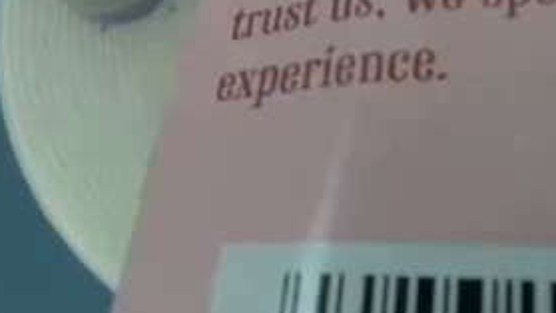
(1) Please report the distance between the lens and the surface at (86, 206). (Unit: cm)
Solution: 37.0 centimetres.
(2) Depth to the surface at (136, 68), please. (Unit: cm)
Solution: 38.2 centimetres.
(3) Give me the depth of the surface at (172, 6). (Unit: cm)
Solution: 38.8 centimetres.
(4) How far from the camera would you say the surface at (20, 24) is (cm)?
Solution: 38.3 centimetres.
